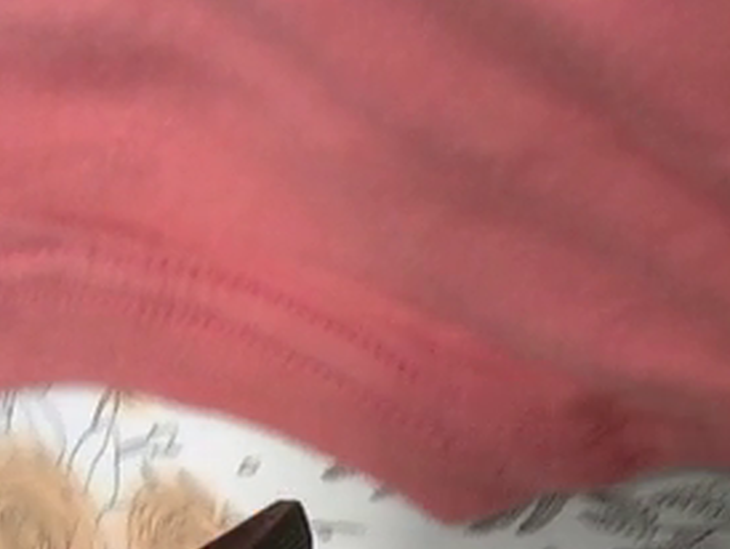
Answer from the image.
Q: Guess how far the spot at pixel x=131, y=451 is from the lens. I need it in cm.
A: 21.1 cm
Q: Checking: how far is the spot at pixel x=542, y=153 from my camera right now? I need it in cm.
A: 11.2 cm
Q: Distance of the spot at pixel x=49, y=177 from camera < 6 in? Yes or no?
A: no
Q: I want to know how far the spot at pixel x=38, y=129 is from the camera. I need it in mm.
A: 205 mm
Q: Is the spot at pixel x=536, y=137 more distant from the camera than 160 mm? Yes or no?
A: no
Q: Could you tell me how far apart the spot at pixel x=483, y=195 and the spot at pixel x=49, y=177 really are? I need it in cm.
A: 10.7 cm
